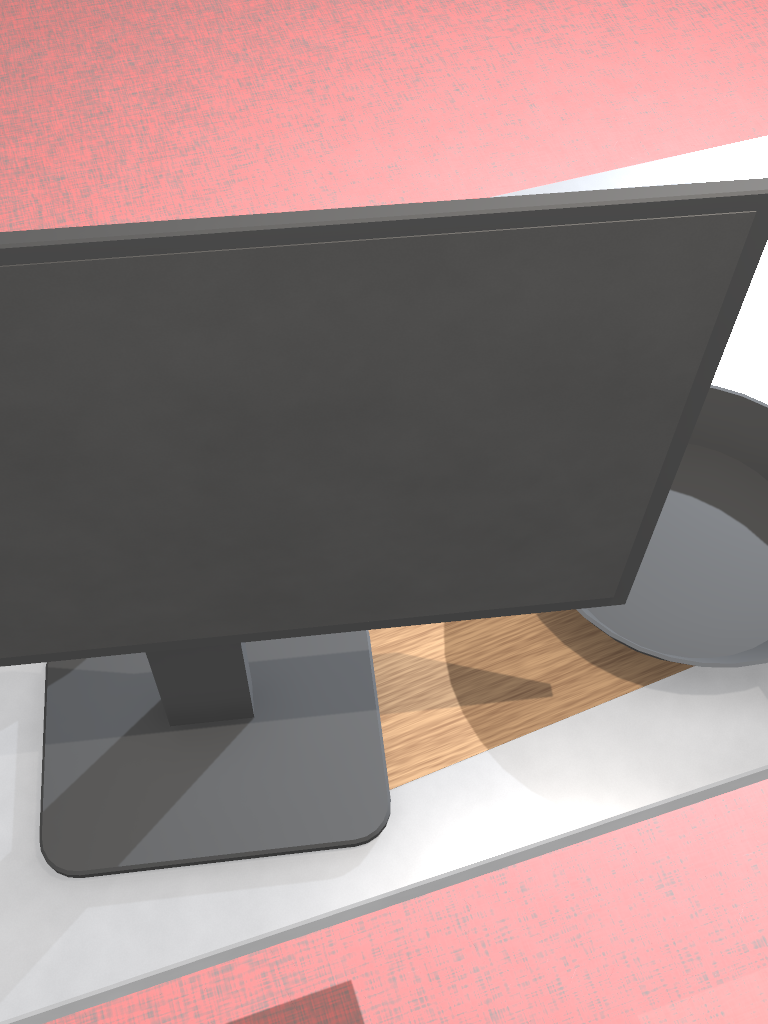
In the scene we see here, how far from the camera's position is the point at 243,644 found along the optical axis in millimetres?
721

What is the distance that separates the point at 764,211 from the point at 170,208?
202.1cm

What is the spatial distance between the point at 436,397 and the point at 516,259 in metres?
0.08

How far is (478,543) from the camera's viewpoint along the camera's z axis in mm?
608

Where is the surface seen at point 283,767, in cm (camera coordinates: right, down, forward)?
(-6.5, 16.4, 76.1)

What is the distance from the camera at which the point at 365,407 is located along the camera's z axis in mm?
503

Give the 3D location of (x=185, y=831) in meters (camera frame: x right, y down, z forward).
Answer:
(-0.124, 0.199, 0.737)

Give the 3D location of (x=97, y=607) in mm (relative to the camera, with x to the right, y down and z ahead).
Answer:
(-149, 50, 616)

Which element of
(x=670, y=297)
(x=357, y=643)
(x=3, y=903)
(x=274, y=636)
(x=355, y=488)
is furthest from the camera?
(x=357, y=643)

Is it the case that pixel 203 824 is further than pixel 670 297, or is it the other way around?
pixel 203 824

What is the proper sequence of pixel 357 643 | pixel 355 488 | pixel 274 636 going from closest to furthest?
pixel 355 488 → pixel 274 636 → pixel 357 643

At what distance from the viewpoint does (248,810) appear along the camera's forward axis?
745 millimetres

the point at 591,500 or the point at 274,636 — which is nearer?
the point at 591,500

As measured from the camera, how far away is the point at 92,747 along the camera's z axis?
2.514ft

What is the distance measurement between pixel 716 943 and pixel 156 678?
3.730 feet

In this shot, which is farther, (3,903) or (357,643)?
(357,643)

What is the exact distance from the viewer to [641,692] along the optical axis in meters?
0.81

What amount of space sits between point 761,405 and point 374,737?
0.39m

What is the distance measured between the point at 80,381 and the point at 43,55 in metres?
2.38

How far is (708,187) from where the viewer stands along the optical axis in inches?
16.82

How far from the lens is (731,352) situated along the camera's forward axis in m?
0.97

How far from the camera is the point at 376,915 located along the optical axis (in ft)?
5.20

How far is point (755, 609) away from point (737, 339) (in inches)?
10.18
